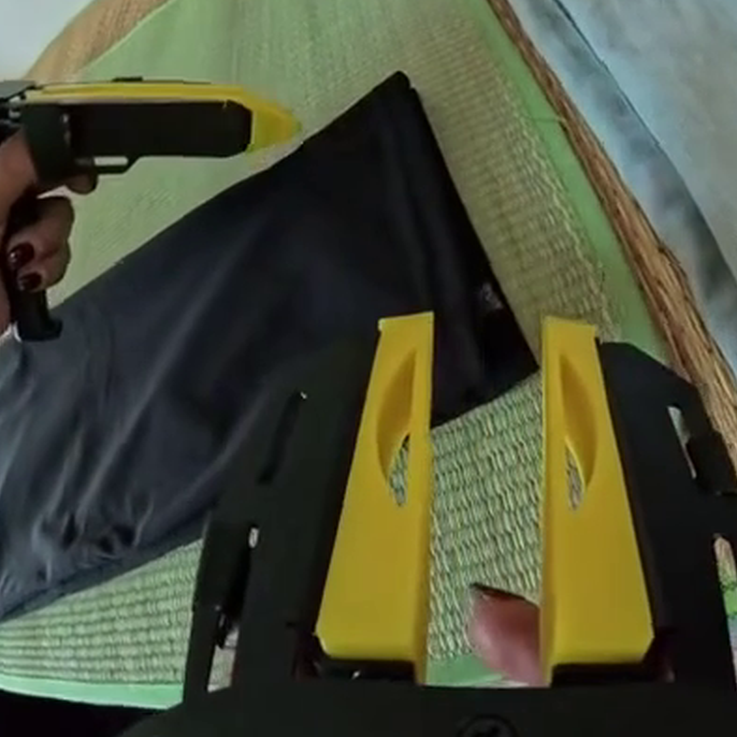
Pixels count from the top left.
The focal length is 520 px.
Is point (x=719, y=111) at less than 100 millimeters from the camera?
No
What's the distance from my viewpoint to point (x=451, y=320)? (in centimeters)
Approx. 25.0 centimeters
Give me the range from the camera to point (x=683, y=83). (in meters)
Approx. 0.186 meters
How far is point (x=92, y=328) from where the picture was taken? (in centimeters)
Approx. 41.3 centimeters
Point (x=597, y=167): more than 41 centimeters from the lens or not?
No
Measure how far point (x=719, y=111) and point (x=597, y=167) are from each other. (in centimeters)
Approx. 7.4 centimeters
